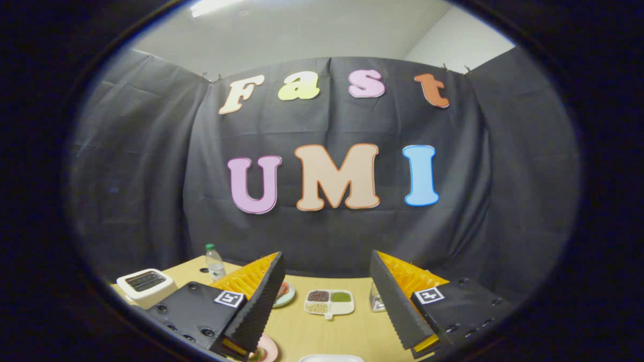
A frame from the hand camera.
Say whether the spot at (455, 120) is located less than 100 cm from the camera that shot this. Yes
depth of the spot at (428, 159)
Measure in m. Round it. About 0.66 m
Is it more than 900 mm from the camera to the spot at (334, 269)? No
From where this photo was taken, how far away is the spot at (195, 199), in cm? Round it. About 79 cm
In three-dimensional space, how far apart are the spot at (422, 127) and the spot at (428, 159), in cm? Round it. About 17 cm
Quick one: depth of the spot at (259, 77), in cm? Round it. About 83 cm
